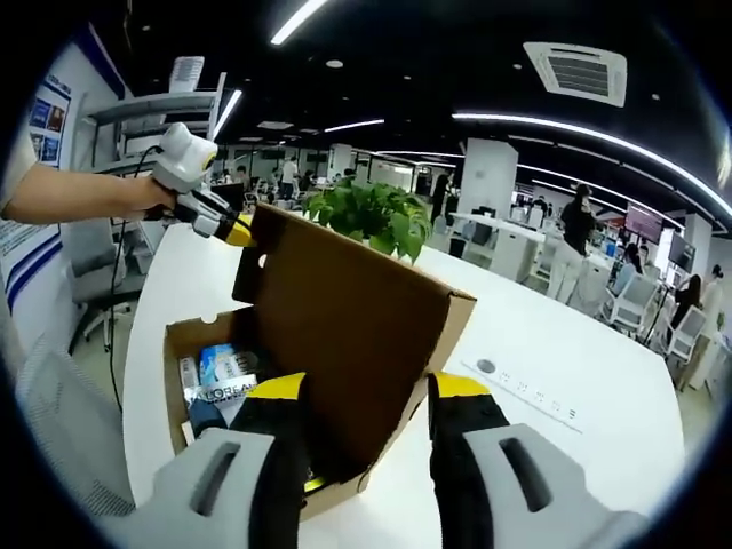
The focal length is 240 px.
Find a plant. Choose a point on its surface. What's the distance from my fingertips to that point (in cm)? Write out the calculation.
Where the fingertips would meet: at (387, 368), depth: about 12.8 cm
Plant: at (378, 212), depth: about 60.2 cm
Ahead = object depth - fingertip depth = 60.2 - 12.8 = 47.4 cm
Right of the fingertips: about 1.6 cm
Down from the fingertips: about -20.4 cm
Total distance = sqrt(ahead^2 + right^2 + down^2) = sqrt(47.4^2 + 1.6^2 + (-20.4)^2) = 51.6 cm
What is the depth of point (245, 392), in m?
0.224
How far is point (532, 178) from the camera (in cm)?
486.9
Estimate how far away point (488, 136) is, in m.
4.554
